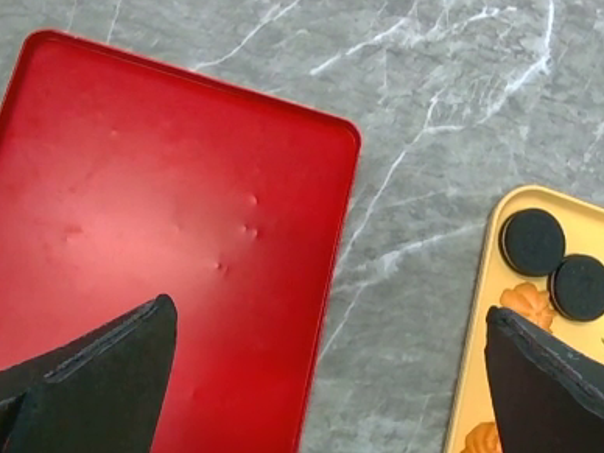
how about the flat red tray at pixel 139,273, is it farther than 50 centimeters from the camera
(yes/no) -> no
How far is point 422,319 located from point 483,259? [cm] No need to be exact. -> 6 centimeters
